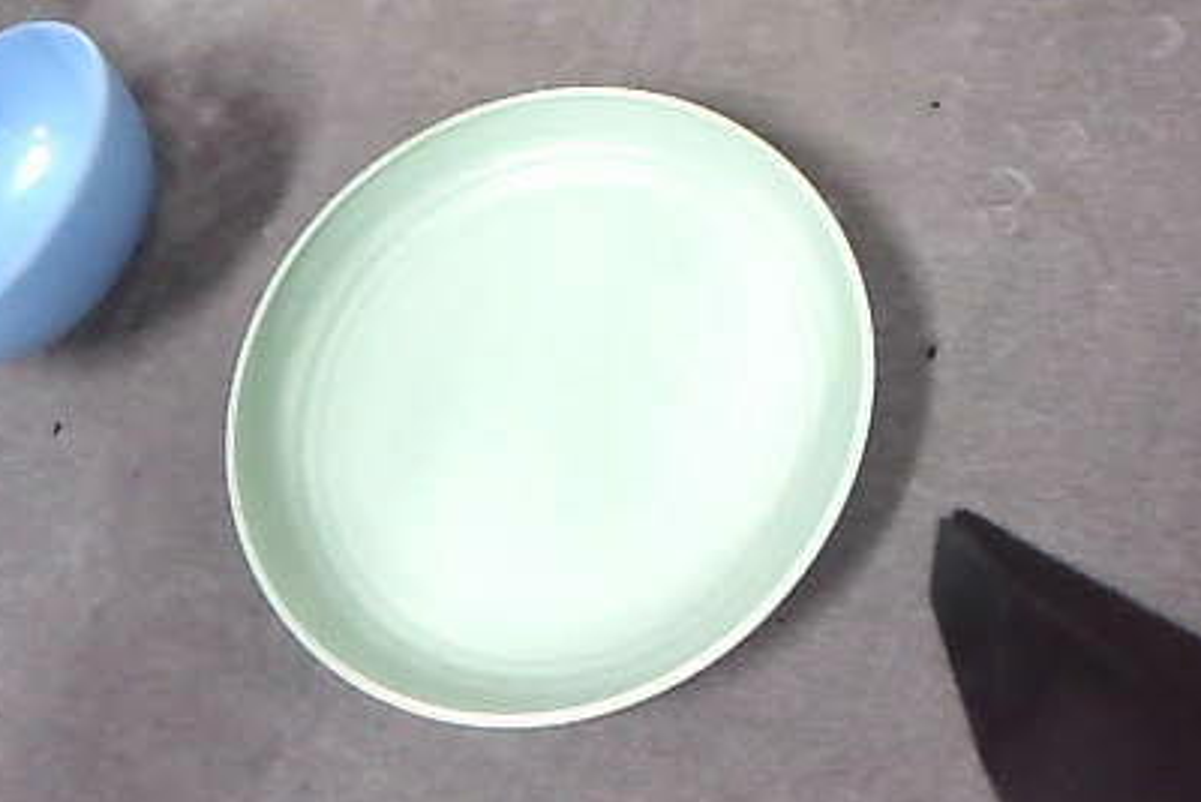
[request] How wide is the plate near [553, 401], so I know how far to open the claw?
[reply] 192 mm
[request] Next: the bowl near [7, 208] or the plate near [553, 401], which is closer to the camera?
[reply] The plate
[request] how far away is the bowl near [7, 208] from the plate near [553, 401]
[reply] 241 mm
